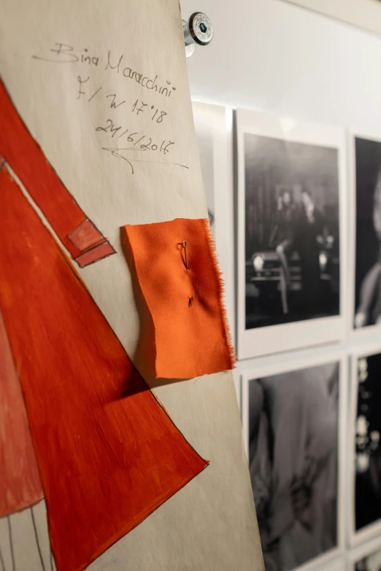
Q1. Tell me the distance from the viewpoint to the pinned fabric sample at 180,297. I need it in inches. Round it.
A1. 9 inches

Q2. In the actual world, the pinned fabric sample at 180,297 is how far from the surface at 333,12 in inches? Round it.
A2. 9 inches

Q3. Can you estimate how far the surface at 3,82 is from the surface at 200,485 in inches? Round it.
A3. 7 inches

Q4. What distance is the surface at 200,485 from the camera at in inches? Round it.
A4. 9 inches

